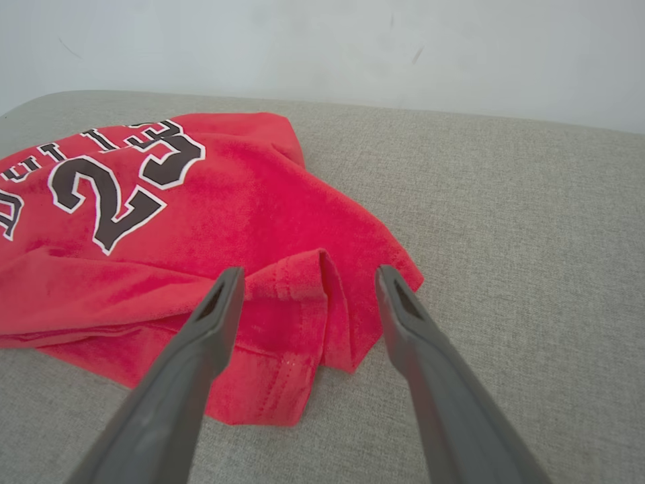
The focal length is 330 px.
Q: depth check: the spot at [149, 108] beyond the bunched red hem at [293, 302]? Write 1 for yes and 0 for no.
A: 1
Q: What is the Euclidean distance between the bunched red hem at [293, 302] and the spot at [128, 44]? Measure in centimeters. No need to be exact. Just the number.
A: 56
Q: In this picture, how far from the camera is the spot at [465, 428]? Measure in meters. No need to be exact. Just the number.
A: 0.06
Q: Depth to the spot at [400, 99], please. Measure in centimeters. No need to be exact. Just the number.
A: 43
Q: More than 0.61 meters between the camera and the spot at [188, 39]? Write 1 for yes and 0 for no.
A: 0
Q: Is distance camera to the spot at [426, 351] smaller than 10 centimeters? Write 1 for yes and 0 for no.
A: 1
